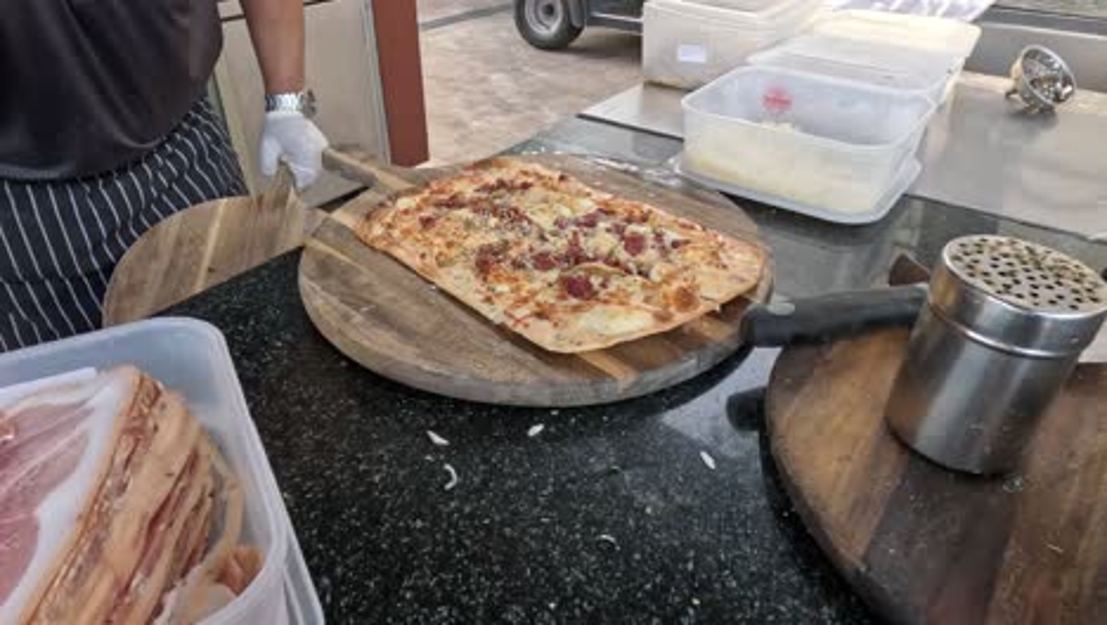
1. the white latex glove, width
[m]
0.101 metres
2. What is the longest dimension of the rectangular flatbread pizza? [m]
0.350 metres
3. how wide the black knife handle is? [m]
0.031 metres
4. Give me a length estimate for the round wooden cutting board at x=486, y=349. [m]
0.356 metres
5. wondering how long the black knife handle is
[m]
0.130 metres
